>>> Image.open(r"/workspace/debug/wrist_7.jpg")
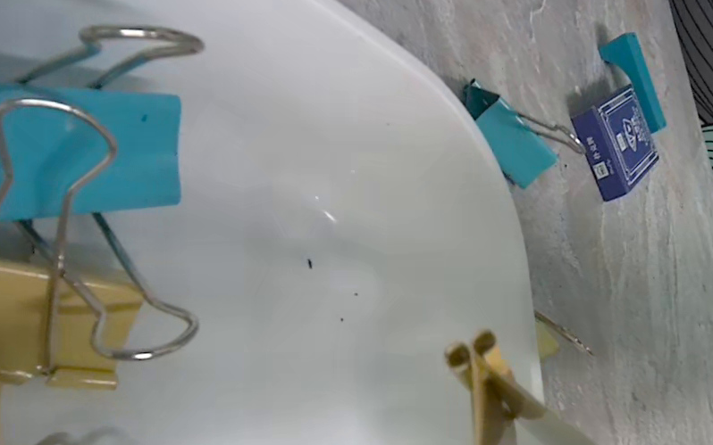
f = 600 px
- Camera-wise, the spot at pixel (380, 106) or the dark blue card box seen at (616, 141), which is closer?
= spot at pixel (380, 106)
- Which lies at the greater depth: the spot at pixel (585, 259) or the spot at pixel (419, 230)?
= spot at pixel (585, 259)
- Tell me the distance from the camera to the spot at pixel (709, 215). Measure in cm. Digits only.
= 55.9
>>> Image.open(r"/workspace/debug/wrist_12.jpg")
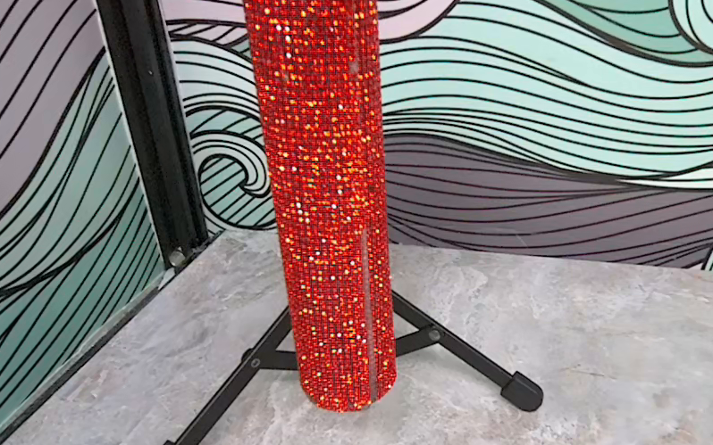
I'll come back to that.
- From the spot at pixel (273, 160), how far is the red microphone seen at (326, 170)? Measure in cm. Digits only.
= 2.2
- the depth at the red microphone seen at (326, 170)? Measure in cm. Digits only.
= 22.7
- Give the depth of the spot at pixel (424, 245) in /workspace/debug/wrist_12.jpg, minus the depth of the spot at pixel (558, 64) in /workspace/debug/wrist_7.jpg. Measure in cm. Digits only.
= 10.2
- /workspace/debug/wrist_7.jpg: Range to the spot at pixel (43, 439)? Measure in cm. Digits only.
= 14.2
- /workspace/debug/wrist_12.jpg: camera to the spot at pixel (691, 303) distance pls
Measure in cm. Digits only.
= 38.6
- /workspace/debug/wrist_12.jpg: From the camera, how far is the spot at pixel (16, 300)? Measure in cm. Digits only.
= 43.3
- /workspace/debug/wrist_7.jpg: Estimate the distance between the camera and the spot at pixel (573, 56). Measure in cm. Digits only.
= 42.6
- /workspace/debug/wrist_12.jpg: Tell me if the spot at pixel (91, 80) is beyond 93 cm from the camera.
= No.
